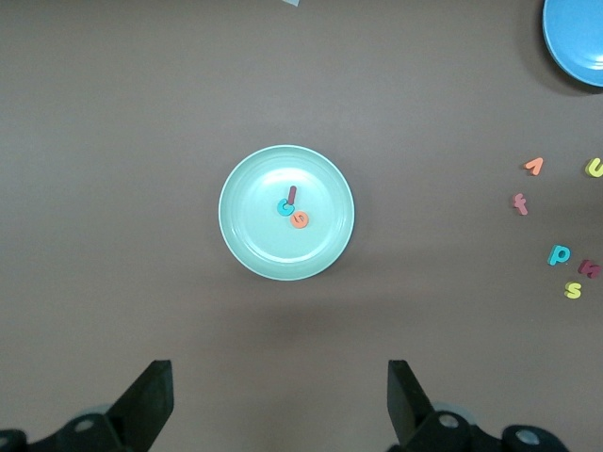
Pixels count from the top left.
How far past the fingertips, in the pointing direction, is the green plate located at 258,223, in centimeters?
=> 38.8 cm
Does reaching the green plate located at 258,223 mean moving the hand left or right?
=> Left
